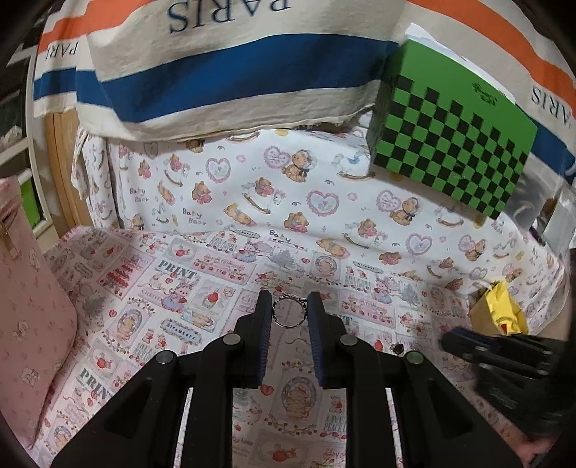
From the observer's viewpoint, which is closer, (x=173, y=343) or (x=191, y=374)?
(x=191, y=374)

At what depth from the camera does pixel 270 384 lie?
5.93 inches

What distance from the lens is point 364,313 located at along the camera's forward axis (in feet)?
0.723

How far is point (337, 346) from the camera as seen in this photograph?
74 mm

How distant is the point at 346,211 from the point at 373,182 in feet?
0.153

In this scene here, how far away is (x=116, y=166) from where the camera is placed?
28.7cm

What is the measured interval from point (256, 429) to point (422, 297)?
256 millimetres

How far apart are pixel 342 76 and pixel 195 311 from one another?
0.935 ft

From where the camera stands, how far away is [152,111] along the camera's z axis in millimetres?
182

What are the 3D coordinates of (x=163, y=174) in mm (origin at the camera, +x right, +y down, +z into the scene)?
(-181, -97, 278)

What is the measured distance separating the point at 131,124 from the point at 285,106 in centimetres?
18.9

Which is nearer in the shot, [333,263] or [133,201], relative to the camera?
[333,263]

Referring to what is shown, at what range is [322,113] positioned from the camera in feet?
0.715

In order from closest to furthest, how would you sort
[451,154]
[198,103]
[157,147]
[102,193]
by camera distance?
[451,154]
[198,103]
[157,147]
[102,193]

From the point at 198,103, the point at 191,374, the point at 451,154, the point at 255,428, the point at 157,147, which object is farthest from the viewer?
the point at 157,147

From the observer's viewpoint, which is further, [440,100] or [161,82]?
[161,82]

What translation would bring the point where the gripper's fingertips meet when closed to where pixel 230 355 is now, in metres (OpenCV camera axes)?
(-0.020, 0.007, -0.060)

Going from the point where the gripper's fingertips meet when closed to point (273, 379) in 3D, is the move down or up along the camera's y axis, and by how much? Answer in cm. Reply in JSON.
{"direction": "down", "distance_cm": 7.9}

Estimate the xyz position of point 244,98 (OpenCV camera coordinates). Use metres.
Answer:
(-0.042, -0.141, 0.185)

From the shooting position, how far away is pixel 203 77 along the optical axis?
16.4 cm

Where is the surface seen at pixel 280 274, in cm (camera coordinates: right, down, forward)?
(-0.7, 3.9, 24.8)

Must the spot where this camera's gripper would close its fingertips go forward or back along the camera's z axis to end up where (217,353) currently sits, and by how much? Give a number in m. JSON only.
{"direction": "back", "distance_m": 0.061}

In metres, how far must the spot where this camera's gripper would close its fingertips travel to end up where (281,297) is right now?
0.089

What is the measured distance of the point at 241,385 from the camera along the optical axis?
66 mm

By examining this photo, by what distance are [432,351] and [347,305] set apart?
0.122 meters

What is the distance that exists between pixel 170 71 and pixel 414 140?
24.7 cm

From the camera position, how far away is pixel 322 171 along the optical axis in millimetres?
225
